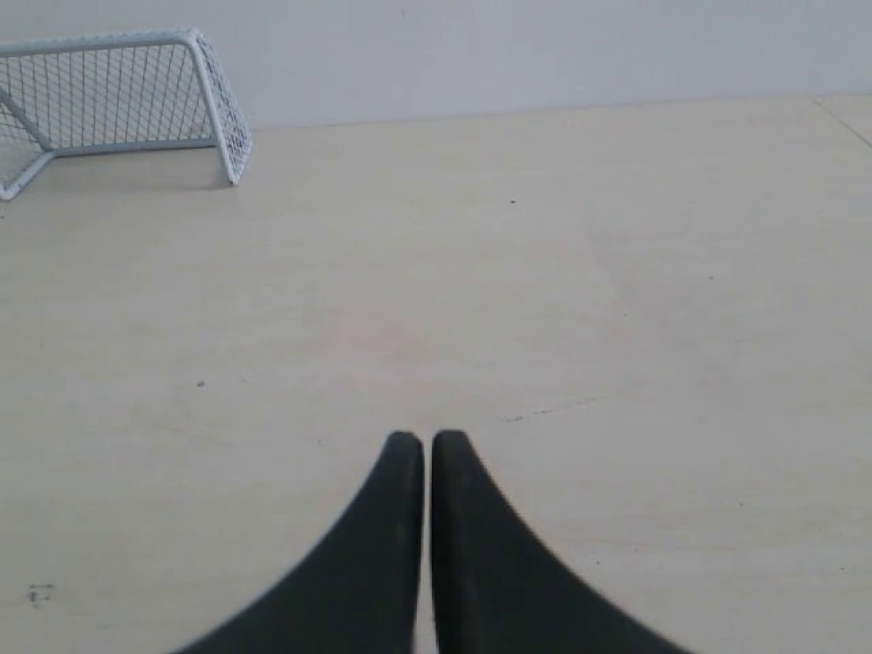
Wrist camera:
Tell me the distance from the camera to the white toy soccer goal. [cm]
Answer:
63.5 centimetres.
